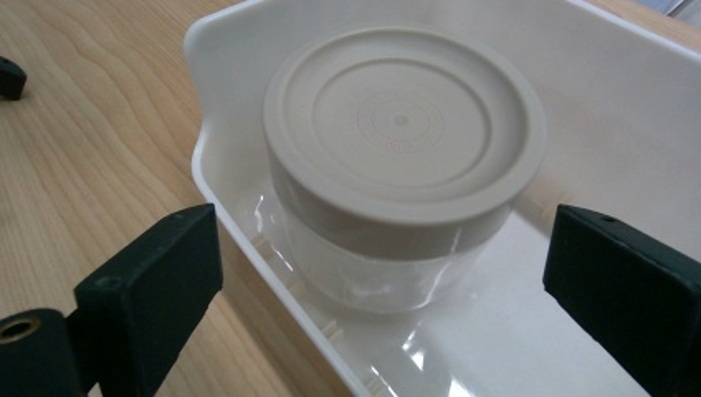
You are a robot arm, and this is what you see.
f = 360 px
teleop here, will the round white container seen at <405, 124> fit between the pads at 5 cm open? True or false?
False
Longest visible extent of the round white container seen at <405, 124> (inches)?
4.4 in
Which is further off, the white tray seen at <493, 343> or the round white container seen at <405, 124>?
The white tray
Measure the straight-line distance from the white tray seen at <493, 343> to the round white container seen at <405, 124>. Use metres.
0.103 m
